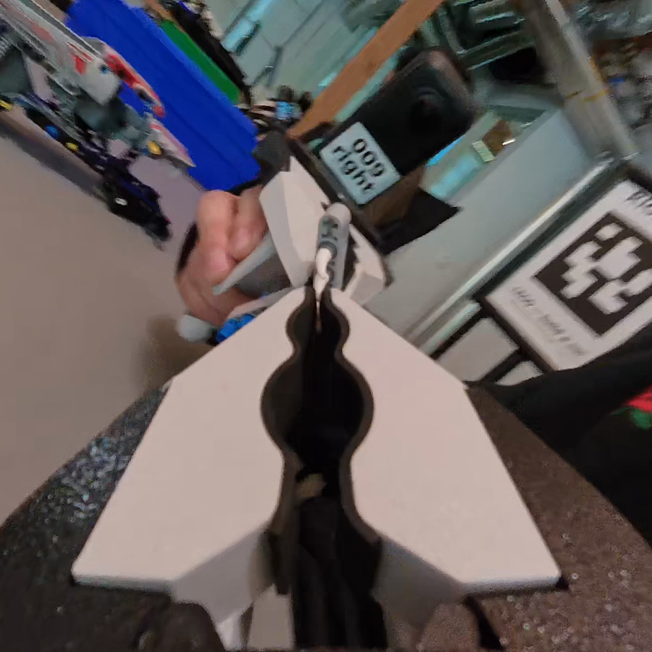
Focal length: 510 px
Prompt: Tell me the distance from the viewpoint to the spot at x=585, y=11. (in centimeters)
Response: 332.2

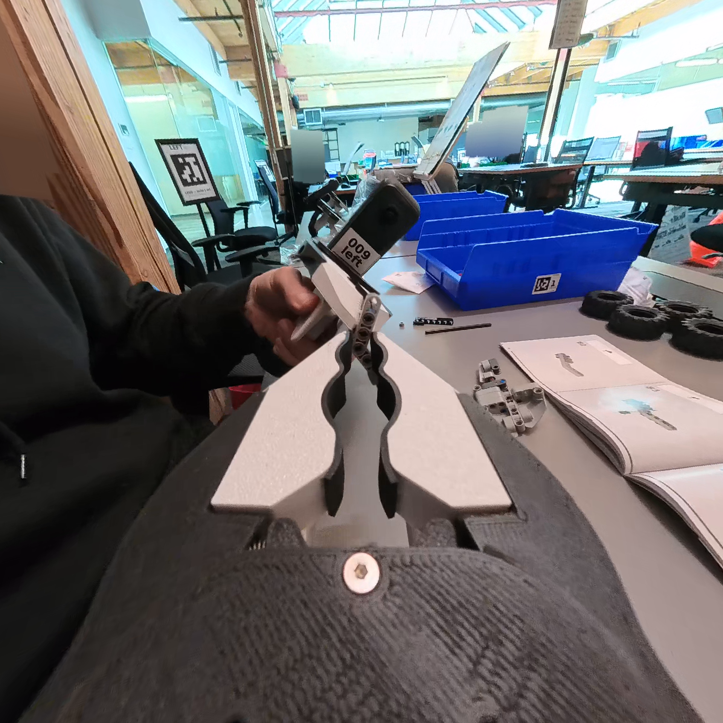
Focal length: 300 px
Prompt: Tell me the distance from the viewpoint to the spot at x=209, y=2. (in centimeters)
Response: 427.5

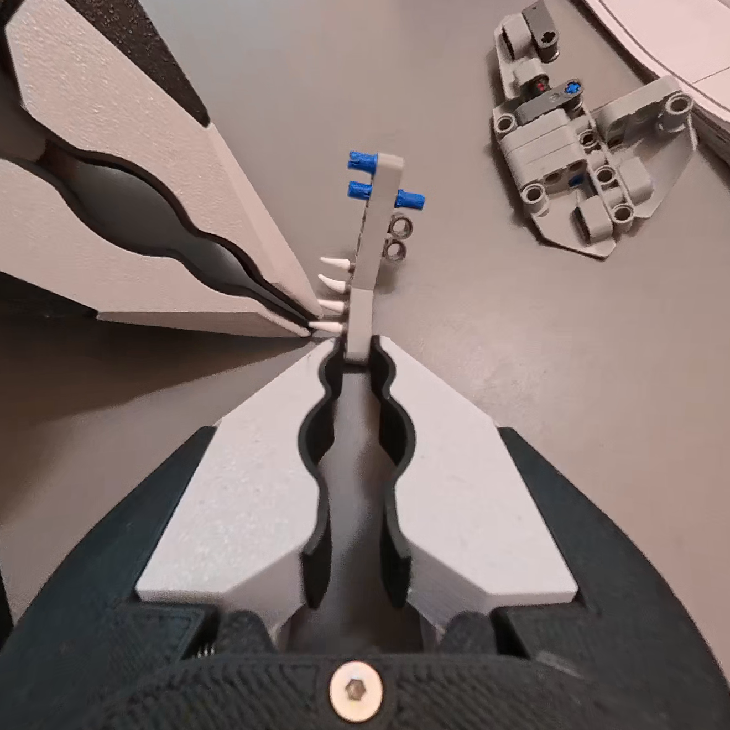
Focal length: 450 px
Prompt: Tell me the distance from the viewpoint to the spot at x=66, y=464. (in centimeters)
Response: 14.9

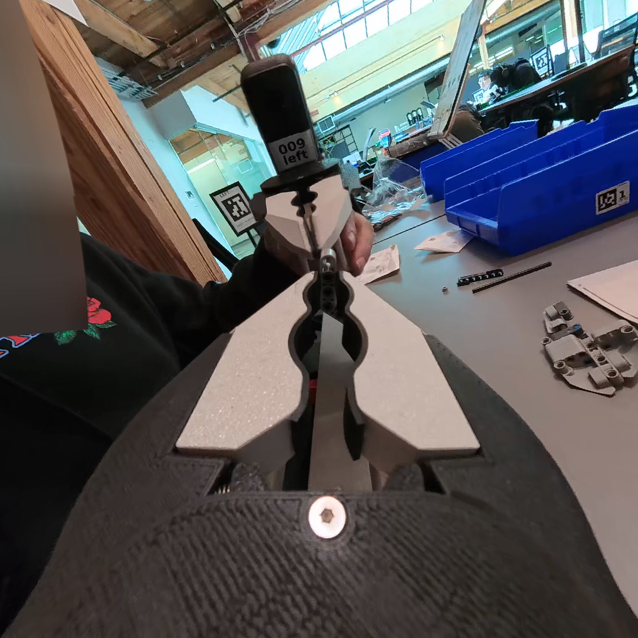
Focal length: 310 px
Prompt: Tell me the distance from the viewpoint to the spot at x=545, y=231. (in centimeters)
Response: 39.9

